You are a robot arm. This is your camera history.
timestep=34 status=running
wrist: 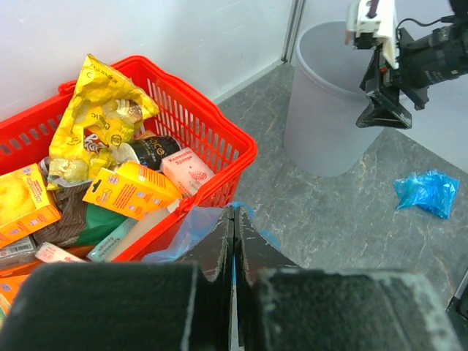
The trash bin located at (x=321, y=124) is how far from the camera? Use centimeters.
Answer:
55 centimeters
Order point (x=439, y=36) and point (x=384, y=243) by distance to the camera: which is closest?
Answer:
point (x=439, y=36)
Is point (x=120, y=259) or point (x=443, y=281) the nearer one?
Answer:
point (x=120, y=259)
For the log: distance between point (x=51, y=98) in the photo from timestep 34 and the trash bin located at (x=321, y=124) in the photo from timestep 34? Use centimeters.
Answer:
48 centimeters
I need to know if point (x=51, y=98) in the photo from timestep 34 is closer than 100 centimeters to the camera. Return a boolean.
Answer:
true
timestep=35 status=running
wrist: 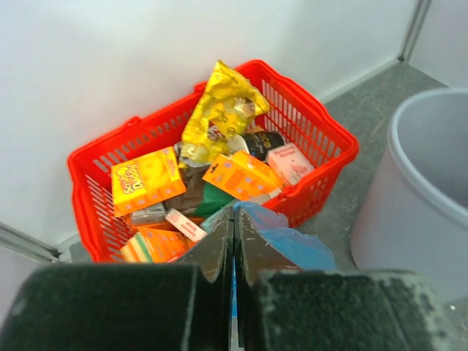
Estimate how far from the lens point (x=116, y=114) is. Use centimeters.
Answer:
57 centimeters
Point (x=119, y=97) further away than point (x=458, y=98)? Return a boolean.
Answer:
true
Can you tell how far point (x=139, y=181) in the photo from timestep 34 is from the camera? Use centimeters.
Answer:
48 centimeters
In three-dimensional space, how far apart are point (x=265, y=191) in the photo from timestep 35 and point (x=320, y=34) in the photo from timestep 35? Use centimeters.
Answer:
42 centimeters
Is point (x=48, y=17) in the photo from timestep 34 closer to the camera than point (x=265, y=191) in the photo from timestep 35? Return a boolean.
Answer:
true
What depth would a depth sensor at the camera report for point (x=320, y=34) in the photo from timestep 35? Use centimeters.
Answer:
70 centimeters
